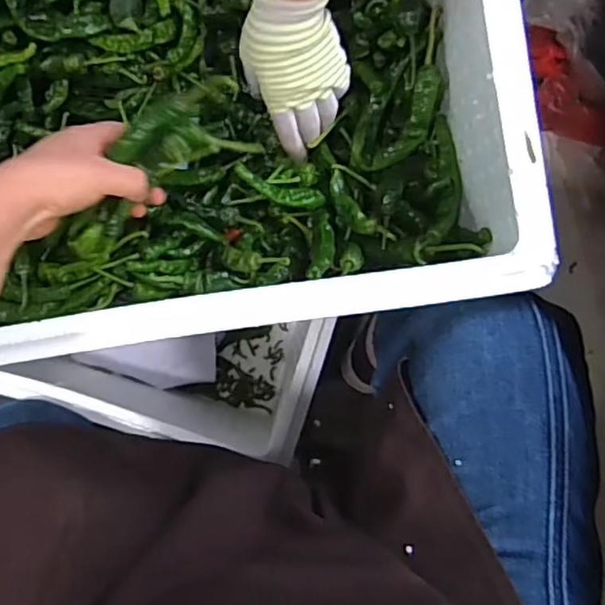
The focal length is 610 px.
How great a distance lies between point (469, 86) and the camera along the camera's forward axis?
50.7cm

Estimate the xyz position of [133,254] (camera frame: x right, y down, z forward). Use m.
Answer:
(-0.169, -0.049, 0.591)

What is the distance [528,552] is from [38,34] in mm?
577

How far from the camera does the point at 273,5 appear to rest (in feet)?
1.609

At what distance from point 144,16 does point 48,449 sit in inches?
17.68

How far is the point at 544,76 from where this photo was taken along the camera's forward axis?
0.900m

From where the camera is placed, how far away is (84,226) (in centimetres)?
48.3

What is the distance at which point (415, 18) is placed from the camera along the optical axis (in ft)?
1.736

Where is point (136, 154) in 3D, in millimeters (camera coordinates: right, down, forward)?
(-128, -113, 453)

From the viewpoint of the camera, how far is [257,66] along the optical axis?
1.729ft

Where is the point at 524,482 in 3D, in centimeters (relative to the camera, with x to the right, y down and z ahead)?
(15.0, 12.3, 44.0)

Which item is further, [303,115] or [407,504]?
[303,115]

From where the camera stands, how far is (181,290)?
59.9 centimetres

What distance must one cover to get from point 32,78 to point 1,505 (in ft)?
1.334

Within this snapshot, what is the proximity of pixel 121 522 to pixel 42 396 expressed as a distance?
219 mm

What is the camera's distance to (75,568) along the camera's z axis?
1.690 feet

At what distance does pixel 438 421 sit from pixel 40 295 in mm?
375

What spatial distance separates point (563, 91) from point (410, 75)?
0.452 m

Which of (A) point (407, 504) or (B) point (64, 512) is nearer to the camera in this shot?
(A) point (407, 504)

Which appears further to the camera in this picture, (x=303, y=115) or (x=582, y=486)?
(x=303, y=115)

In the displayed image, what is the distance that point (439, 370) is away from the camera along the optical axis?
0.481m
